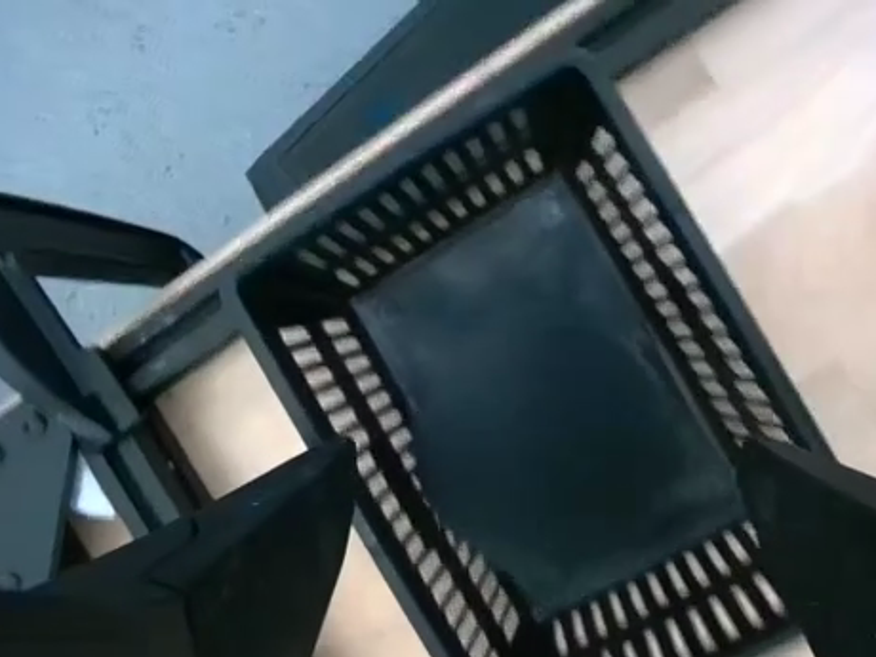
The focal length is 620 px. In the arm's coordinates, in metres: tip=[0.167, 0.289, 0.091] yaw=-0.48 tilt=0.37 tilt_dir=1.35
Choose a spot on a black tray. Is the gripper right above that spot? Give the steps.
Black tray: at (539, 381)
Going straight down, the gripper lands at: (549, 409)
Gap right in the picture: about -0.004 m
Gap up in the picture: about 0.009 m
Picture right, in the arm's axes = (cos(yaw), sin(yaw)) = (cos(-0.48), sin(-0.48)) = (0.887, -0.462)
Picture up, in the arm's axes = (-sin(yaw), cos(yaw)) = (0.462, 0.887)
Move = gap right * picture right + gap up * picture up = -0.004 * (0.887, -0.462) + 0.009 * (0.462, 0.887) = (0.001, 0.010) m
Target = tip + move = (0.167, 0.289) + (0.001, 0.010) = (0.168, 0.299) m
Distance to move = sqrt(0.001^2 + 0.010^2) = 0.010 m
Lined up (within 0.02 m)? 0.010 < 0.02, so yes
